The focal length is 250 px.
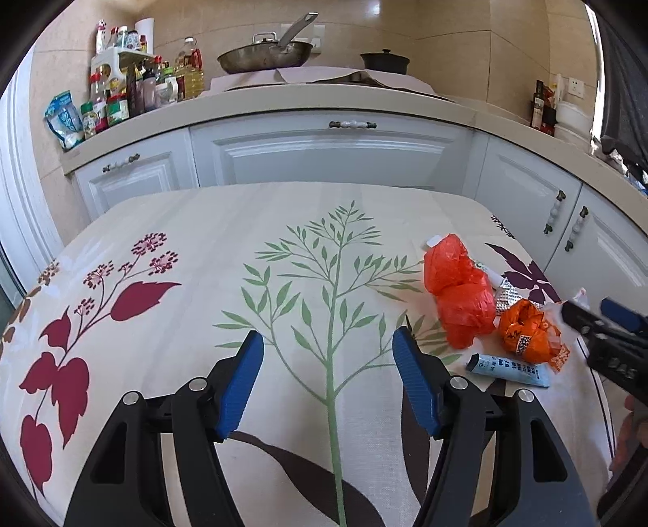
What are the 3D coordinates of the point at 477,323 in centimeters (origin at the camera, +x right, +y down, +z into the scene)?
(9.7, 3.3, 13.8)

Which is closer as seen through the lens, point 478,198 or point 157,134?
point 157,134

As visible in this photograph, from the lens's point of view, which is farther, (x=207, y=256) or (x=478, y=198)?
(x=478, y=198)

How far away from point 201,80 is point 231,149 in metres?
0.430

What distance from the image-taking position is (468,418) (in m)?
0.057

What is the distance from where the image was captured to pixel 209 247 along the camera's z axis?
25.4 cm

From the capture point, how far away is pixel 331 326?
0.586 feet

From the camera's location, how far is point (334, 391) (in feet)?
0.458

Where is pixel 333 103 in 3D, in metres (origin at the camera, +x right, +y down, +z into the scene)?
(0.014, -0.388, 0.479)

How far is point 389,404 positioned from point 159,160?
0.650m

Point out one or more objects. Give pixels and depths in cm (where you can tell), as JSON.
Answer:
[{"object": "floral-cloth table", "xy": [195, 243], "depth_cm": 26.0}, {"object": "counter", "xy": [284, 106], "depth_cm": 46.0}, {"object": "crumpled red plastic bag", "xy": [458, 292], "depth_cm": 15.2}, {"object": "pan", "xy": [263, 57]}, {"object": "blue tube", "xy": [508, 371], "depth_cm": 12.7}, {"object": "dark pot", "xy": [385, 61], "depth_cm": 61.9}]

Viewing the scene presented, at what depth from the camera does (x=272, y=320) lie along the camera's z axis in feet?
0.594

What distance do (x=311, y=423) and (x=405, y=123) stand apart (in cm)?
67.8

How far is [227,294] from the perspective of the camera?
200 mm

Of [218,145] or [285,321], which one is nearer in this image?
[285,321]

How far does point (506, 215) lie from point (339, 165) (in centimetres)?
49.7

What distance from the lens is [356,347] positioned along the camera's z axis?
165mm

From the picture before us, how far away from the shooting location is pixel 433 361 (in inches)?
3.42
